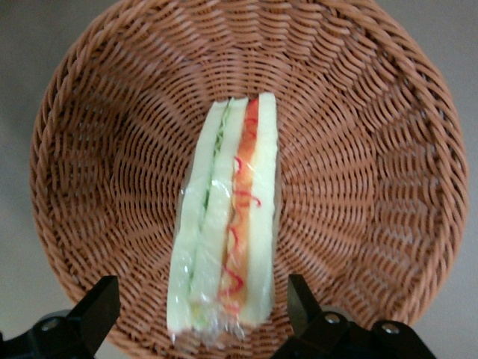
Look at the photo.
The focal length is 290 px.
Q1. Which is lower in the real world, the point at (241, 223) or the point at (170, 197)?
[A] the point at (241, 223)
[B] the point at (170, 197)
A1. B

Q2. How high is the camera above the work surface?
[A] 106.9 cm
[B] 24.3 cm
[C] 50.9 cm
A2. B

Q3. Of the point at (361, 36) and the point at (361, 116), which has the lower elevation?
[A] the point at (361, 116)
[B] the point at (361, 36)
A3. A

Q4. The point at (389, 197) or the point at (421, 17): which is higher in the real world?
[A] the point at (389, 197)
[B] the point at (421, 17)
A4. A

